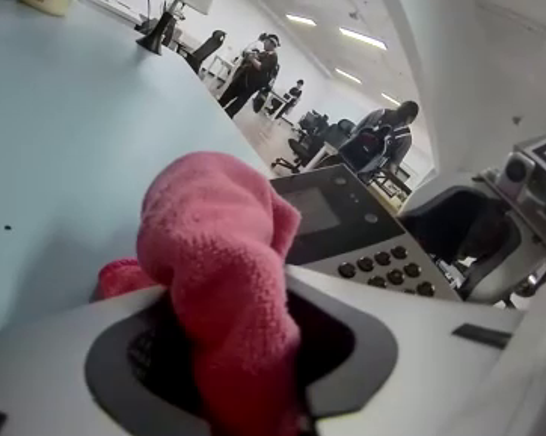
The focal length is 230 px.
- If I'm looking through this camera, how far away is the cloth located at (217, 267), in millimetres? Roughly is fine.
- 72 mm
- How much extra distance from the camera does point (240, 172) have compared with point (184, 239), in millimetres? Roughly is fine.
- 30 mm
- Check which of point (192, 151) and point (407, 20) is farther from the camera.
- point (407, 20)
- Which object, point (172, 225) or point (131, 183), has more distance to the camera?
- point (131, 183)
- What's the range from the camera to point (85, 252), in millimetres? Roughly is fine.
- 101 mm
